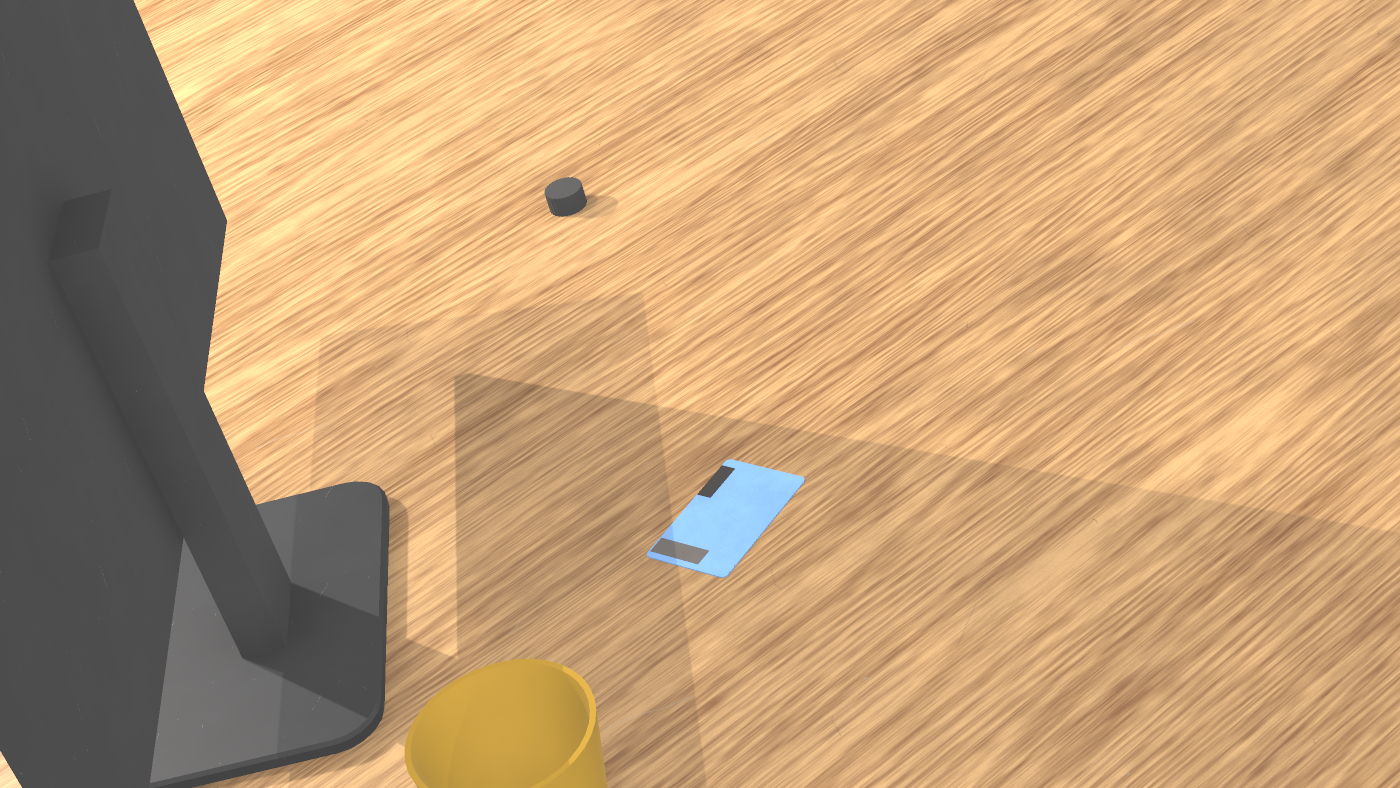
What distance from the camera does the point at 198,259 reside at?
4.552 feet

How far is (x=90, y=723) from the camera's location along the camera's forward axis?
102.2 centimetres

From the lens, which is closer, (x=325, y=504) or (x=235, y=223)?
(x=325, y=504)

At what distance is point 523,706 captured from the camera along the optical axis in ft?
3.64

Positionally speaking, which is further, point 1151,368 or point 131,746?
point 1151,368

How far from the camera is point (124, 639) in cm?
109.3

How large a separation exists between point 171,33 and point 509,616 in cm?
87.6

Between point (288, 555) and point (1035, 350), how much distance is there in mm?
447

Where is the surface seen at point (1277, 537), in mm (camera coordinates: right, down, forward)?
(292, 73, 1175)

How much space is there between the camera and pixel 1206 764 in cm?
106.9

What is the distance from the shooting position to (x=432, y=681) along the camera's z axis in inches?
48.69

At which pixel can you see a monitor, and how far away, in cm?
(147, 456), 118.6 cm

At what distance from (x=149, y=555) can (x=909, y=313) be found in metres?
0.48

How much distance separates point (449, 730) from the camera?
1099 mm

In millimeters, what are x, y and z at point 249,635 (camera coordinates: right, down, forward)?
(-245, 131, 1263)

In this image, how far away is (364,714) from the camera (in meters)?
1.21

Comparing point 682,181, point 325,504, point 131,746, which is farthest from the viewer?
point 682,181

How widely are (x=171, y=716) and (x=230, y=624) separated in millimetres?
58
